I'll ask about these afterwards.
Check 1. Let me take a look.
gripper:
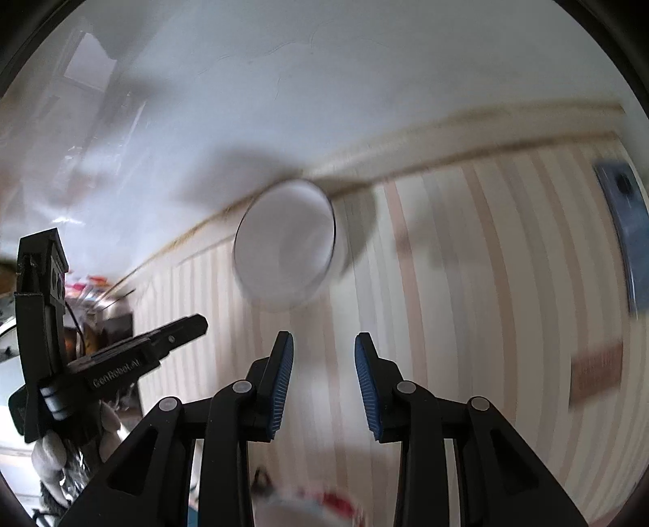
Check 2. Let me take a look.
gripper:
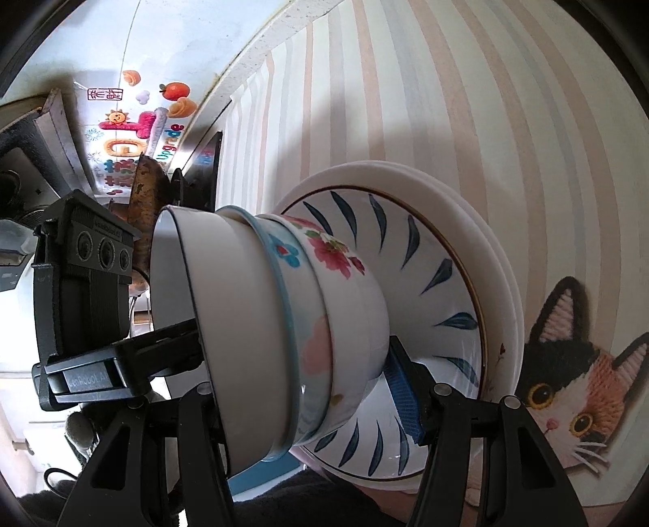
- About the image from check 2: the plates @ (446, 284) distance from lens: 10.6 centimetres
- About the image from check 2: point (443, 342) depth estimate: 11.0 centimetres
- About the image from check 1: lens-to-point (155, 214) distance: 26.2 centimetres
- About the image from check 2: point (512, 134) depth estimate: 9.1 centimetres
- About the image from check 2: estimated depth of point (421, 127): 13.2 centimetres
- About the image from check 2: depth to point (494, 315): 8.1 centimetres
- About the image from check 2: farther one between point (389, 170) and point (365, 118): point (365, 118)
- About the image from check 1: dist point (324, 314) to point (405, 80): 21.9 centimetres
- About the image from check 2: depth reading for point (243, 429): 6.8 centimetres
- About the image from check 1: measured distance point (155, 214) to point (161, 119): 16.4 centimetres
